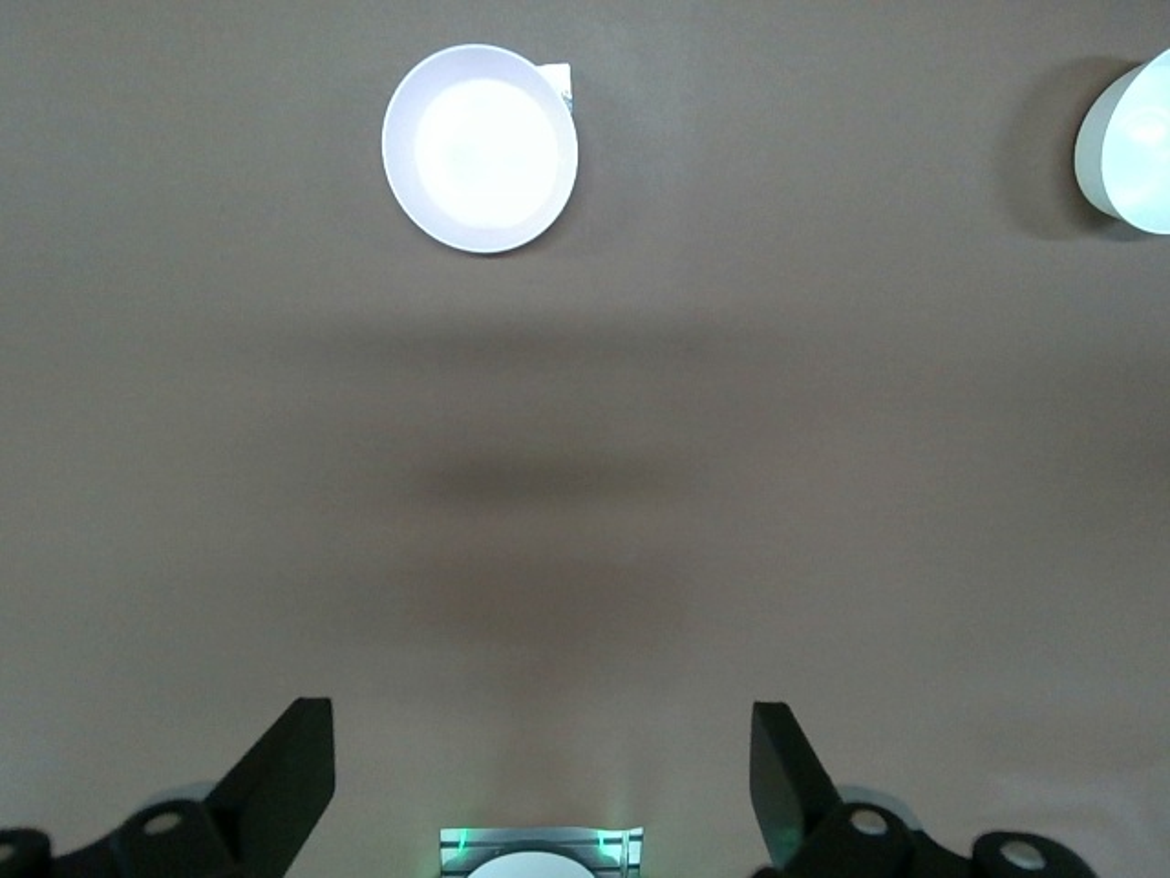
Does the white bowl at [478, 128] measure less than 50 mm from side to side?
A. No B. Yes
A.
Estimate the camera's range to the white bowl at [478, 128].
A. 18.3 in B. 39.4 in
A.
